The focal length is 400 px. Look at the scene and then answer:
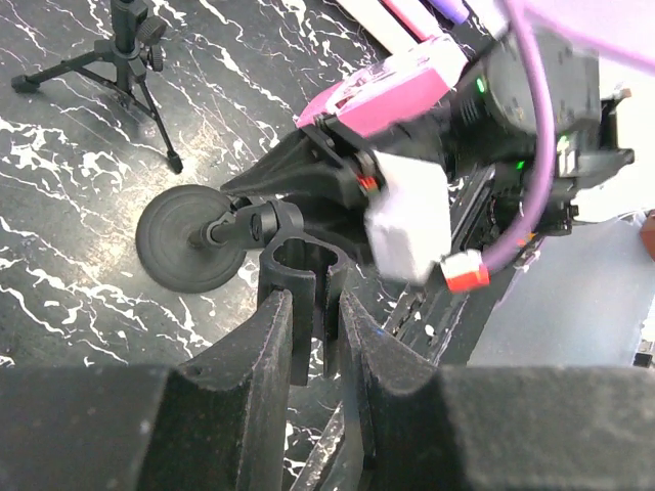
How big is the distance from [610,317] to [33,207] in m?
0.933

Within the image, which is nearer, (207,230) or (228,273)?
(207,230)

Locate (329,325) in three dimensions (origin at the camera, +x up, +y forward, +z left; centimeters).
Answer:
(-2.5, 13.2, -0.3)

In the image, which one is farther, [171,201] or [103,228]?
[171,201]

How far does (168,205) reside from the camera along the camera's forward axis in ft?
1.393

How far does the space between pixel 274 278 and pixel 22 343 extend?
0.348 m

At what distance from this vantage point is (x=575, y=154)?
0.895ft

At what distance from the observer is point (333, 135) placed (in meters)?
0.282

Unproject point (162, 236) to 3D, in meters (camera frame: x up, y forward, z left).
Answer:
(0.013, 0.420, 0.166)

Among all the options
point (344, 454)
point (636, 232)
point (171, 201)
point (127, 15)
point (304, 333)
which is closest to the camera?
point (344, 454)

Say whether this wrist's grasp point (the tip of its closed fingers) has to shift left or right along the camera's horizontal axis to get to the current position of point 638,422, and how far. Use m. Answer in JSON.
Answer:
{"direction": "right", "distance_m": 0.027}

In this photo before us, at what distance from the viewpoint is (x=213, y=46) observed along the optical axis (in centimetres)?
45.8

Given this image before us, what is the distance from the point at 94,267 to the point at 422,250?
332 millimetres

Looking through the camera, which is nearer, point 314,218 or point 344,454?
point 344,454

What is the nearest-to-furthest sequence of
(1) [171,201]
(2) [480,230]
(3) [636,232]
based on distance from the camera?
(1) [171,201], (2) [480,230], (3) [636,232]

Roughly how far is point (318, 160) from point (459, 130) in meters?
0.095

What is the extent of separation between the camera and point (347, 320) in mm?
108

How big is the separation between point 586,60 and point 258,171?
0.212 metres

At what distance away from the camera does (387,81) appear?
0.383m

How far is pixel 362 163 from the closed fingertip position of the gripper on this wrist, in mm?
117

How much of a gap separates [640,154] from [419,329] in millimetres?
349

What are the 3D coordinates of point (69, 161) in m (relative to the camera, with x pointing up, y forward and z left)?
(0.086, 0.387, 0.245)

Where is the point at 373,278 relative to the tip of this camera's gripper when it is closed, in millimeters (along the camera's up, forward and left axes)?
(-21, 382, -72)

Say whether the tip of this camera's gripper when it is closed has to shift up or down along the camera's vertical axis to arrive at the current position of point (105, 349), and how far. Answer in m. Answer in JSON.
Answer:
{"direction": "down", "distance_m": 0.080}

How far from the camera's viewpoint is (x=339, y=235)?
0.912 feet

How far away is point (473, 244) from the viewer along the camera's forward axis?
2.005 feet

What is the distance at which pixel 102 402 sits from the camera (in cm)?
3.2
